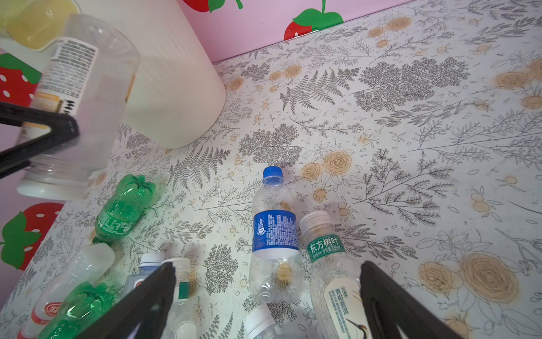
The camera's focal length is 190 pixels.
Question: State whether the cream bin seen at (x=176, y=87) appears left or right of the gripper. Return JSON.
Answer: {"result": "left"}

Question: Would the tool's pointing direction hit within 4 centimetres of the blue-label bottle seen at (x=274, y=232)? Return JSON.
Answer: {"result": false}

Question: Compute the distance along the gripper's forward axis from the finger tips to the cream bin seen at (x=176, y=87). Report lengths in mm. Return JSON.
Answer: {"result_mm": 310}

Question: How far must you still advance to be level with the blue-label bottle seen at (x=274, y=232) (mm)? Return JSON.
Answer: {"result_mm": 103}

